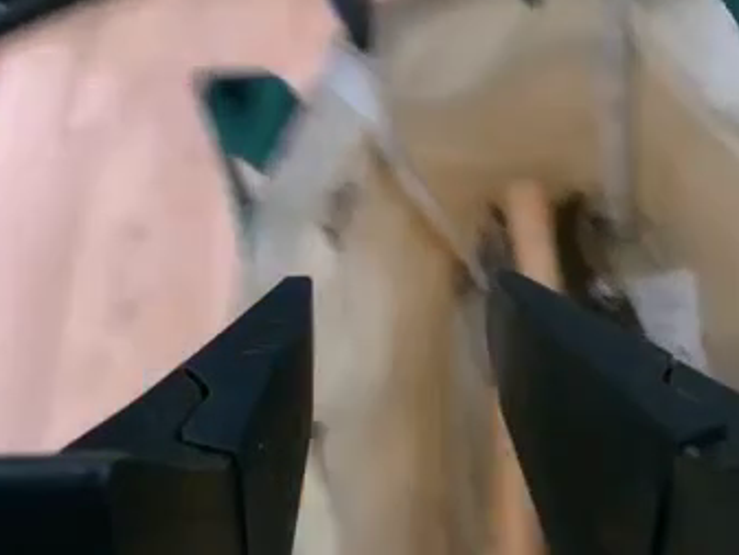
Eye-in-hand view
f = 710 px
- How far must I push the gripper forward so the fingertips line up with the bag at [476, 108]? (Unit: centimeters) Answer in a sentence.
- Along where the gripper points, the separation between its tips and the bag at [476, 108] is 15.1 centimeters.
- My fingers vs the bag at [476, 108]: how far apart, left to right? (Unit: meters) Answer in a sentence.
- For the fingers to line up with the bag at [476, 108], the hand should shift 0.043 meters right.
